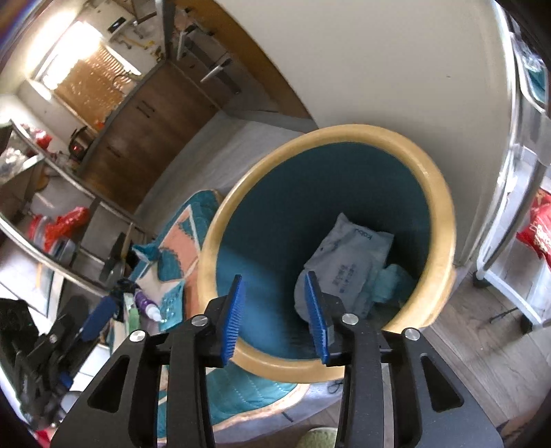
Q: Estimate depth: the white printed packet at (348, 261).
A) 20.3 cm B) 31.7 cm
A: B)
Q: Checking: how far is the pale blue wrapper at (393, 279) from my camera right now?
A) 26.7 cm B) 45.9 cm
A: A)
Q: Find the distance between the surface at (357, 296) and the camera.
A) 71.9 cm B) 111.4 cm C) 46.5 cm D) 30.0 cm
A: D)
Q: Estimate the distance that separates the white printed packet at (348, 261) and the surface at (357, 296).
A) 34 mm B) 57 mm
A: B)
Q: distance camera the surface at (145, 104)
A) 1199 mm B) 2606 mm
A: A)
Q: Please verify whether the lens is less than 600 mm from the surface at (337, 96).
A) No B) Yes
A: B)
